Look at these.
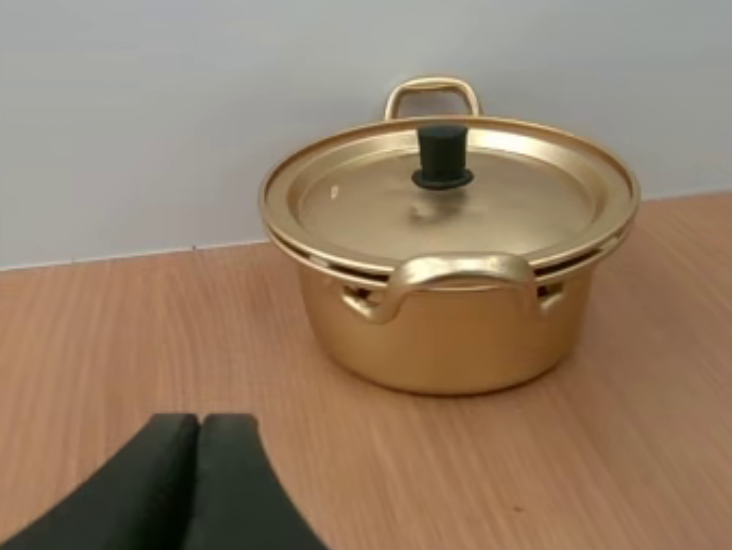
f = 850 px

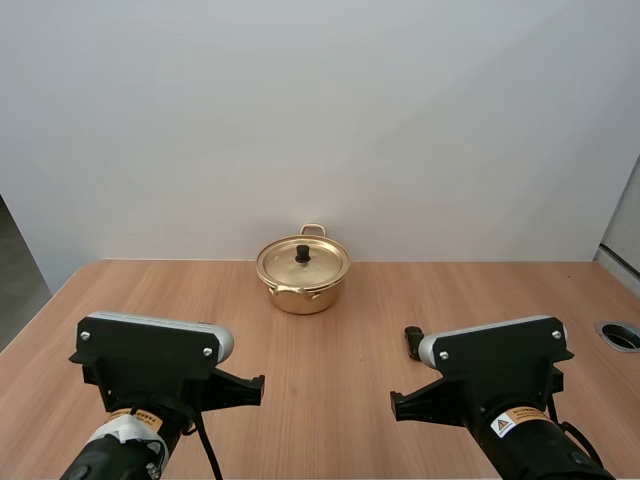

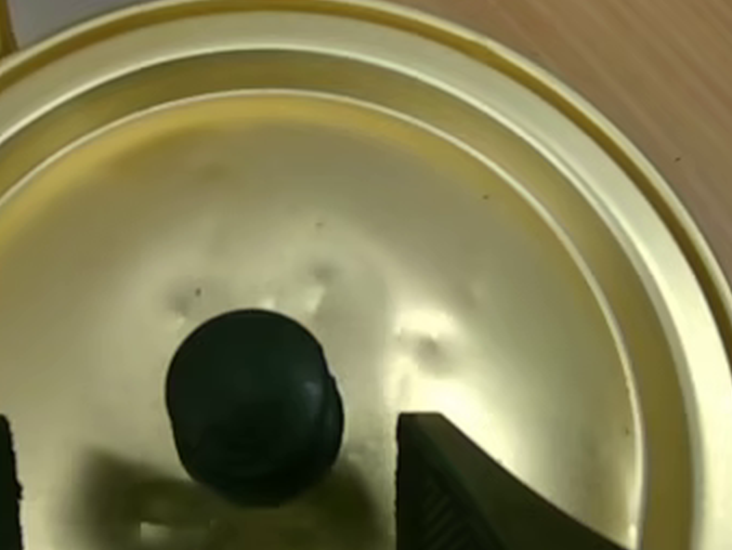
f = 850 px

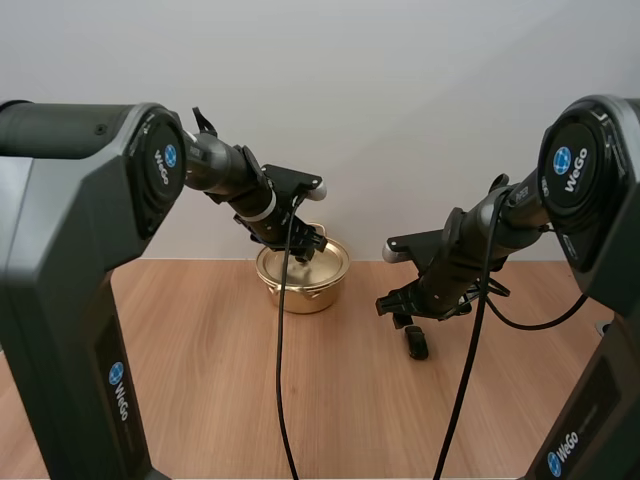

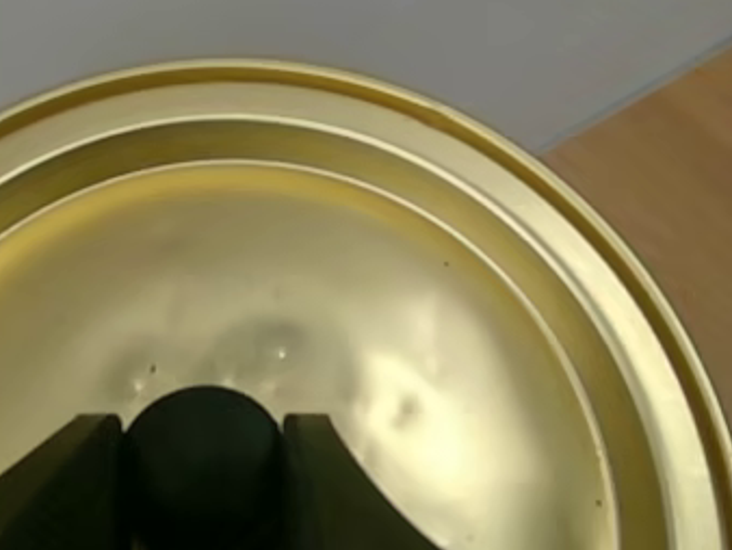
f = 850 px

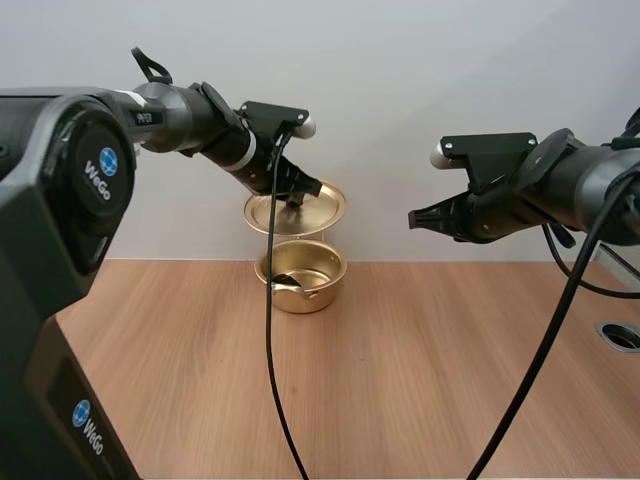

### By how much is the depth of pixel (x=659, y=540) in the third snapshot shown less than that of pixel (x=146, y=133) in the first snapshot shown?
31.6 centimetres

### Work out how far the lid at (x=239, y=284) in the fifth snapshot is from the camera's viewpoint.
About 15.8 centimetres

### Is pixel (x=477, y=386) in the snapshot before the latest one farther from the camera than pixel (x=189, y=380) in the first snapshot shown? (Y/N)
N

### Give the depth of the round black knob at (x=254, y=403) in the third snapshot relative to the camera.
About 11.9 centimetres

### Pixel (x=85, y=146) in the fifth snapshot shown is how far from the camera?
About 15.6 centimetres

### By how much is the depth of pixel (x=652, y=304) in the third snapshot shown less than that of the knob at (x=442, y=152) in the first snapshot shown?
21.9 centimetres

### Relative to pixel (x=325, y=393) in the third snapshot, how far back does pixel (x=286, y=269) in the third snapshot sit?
About 3.1 centimetres

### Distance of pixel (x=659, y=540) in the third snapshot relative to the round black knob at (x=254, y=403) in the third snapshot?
About 7.5 centimetres

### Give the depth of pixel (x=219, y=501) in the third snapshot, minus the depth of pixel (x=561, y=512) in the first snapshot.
-17.8 centimetres

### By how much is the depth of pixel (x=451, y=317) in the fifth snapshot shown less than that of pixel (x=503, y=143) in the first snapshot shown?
28.2 centimetres

